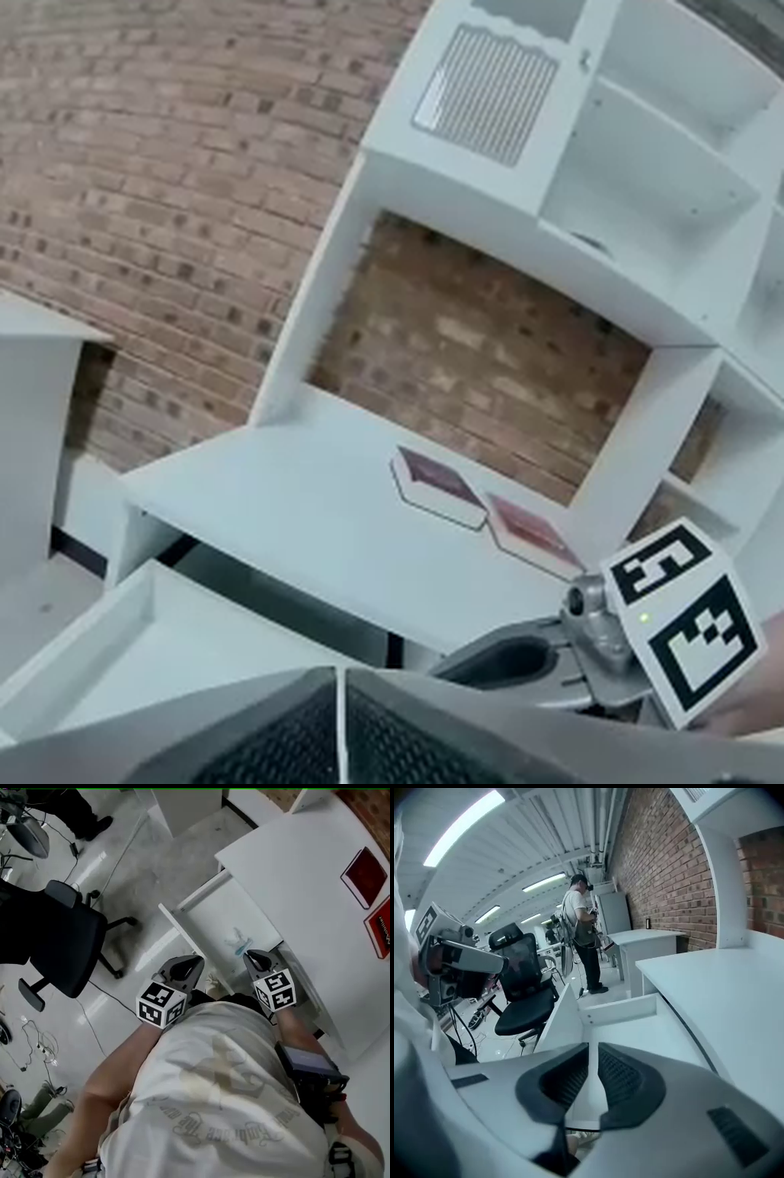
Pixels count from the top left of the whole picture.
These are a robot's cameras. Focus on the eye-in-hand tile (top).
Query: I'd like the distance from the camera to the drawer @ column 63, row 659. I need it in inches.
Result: 9.2 in
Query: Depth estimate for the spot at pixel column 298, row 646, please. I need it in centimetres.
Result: 39.8 cm
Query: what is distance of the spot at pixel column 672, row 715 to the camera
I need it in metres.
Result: 0.129 m
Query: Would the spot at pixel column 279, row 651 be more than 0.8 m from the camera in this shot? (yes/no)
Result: No
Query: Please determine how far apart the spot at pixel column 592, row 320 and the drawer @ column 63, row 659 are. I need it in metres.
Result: 1.124 m
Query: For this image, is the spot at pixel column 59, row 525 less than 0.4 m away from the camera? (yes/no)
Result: No
